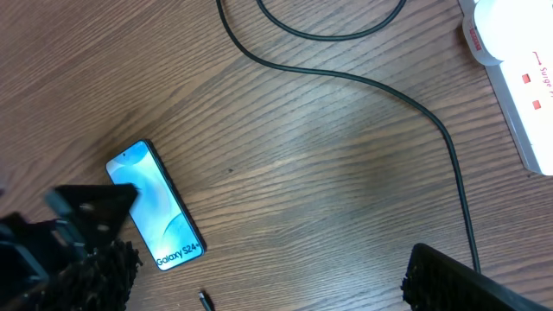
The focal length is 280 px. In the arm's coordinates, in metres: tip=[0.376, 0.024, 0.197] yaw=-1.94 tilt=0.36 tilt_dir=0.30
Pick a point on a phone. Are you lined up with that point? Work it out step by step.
Phone: at (160, 215)
Spot straight below the gripper: (320, 159)
Error right in the picture ≈ -0.191 m
Error up in the picture ≈ -0.076 m
Picture right, in the arm's axes = (cos(yaw), sin(yaw)) = (cos(-1.94), sin(-1.94)) = (-0.361, -0.933)
Picture up, in the arm's axes = (-sin(yaw), cos(yaw)) = (0.933, -0.361)
Move = error right × picture right + error up × picture up = -0.191 × (-0.361, -0.933) + (-0.076) × (0.933, -0.361) = (-0.002, 0.206) m
New position = tip + move = (0.376, 0.024) + (-0.002, 0.206) = (0.374, 0.230) m
Length of the move = √((-0.002)² + 0.206²) = 0.206 m
Lined up (within 0.02 m)? 0.206 ≥ 0.02, so no
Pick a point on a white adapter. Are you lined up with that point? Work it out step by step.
White adapter: at (507, 25)
Spot straight below the gripper: (320, 159)
Error right in the picture ≈ 0.130 m
Error up in the picture ≈ 0.109 m
Picture right, in the arm's axes = (cos(yaw), sin(yaw)) = (cos(-1.94), sin(-1.94)) = (-0.361, -0.933)
Picture up, in the arm's axes = (-sin(yaw), cos(yaw)) = (0.933, -0.361)
Move = error right × picture right + error up × picture up = 0.130 × (-0.361, -0.933) + 0.109 × (0.933, -0.361) = (0.055, -0.161) m
New position = tip + move = (0.376, 0.024) + (0.055, -0.161) = (0.431, -0.137) m
Length of the move = √(0.055² + (-0.161)²) = 0.170 m
Lined up (within 0.02 m)? 0.170 ≥ 0.02, so no
